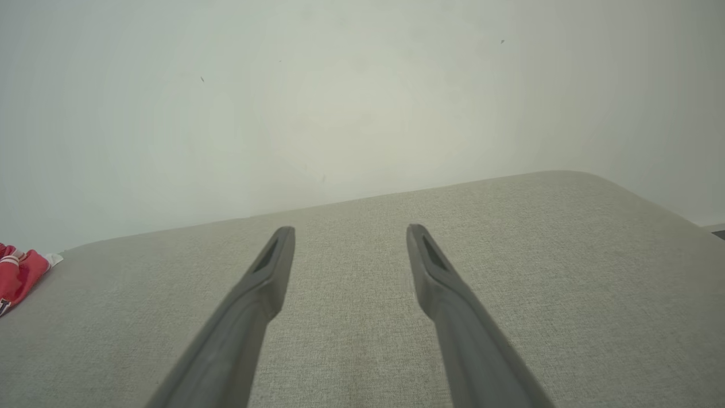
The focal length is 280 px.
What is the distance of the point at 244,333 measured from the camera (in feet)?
0.225

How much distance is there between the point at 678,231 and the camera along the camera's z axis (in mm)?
281

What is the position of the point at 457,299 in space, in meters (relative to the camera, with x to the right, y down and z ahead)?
(0.026, 0.026, 0.075)

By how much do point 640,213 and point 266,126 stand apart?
62.1 centimetres

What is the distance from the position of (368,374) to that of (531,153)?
0.571 meters

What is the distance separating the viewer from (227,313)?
2.80 inches

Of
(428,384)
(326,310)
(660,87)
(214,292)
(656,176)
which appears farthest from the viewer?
(656,176)

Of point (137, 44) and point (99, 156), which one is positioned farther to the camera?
point (99, 156)

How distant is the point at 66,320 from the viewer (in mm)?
306

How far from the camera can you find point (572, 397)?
0.532 feet

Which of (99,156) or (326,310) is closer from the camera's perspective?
(326,310)

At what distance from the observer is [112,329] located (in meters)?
0.281

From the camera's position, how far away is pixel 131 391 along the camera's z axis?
8.52 inches

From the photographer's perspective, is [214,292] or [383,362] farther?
[214,292]

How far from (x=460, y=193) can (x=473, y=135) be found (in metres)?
0.210

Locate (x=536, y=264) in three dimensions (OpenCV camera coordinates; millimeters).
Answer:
(167, 57, 264)

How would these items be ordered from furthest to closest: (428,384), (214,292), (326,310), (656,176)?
(656,176) → (214,292) → (326,310) → (428,384)

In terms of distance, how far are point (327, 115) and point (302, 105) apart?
0.052m

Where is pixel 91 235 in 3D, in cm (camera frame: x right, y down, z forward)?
(-73.3, 8.3, 73.8)

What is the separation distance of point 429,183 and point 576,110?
0.308 meters

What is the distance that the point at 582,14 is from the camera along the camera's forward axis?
1.615 feet

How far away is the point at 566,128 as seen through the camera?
0.565m

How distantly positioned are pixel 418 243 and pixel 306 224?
34.2cm
